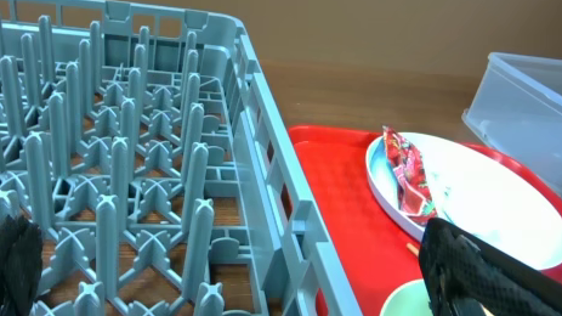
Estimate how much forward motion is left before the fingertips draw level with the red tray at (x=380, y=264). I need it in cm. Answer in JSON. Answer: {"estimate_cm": 15.3}
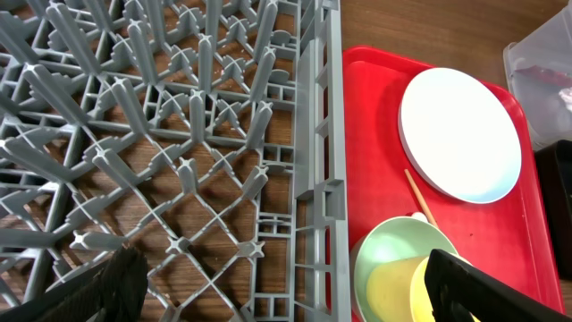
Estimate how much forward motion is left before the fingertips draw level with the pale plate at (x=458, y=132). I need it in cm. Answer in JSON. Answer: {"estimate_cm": 29.2}
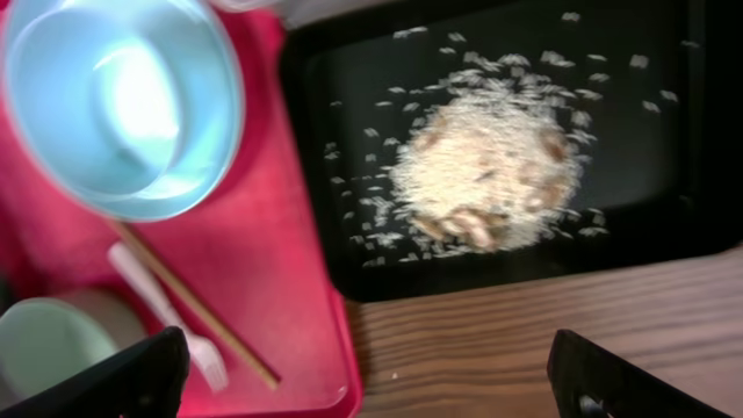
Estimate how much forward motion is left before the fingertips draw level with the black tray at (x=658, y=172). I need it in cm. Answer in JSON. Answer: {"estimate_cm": 17.3}
